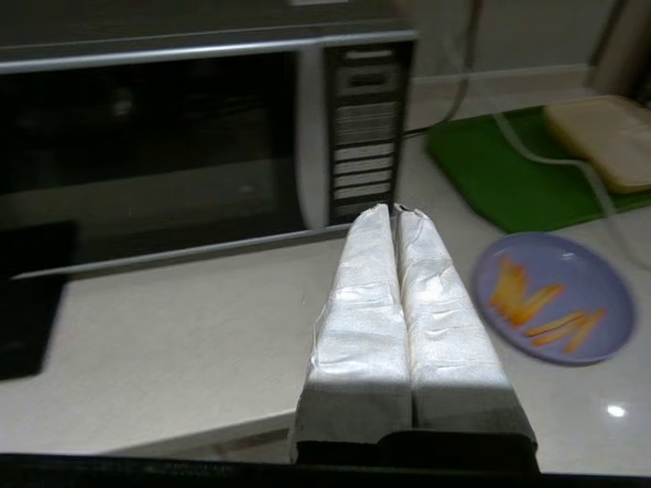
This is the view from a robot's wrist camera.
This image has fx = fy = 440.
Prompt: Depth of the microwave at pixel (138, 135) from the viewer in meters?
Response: 0.441 m.

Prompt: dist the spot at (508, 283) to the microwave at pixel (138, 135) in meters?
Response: 0.460 m.

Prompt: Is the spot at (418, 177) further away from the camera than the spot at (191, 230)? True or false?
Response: True.

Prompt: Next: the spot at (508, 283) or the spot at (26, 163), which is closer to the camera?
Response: The spot at (26, 163).

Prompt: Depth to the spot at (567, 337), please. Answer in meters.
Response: 0.495 m.

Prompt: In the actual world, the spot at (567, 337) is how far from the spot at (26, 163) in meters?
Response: 0.612 m.

